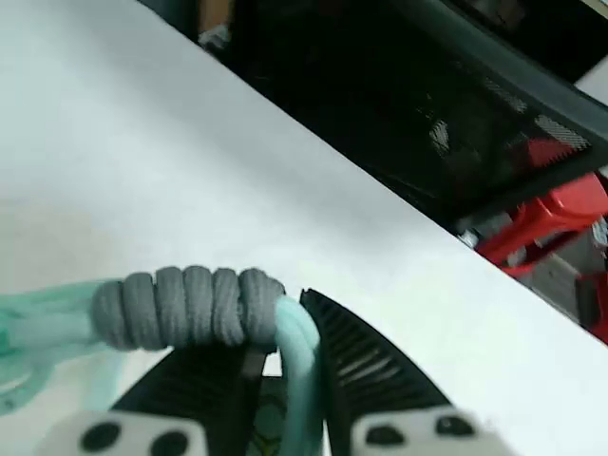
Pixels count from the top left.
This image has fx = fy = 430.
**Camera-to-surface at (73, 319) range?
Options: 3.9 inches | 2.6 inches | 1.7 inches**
3.9 inches

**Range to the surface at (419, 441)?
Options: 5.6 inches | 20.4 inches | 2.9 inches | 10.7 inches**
2.9 inches

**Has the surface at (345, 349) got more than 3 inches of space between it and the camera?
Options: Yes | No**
Yes

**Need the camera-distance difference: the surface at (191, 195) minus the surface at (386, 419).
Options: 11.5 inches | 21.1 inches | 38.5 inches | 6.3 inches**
11.5 inches

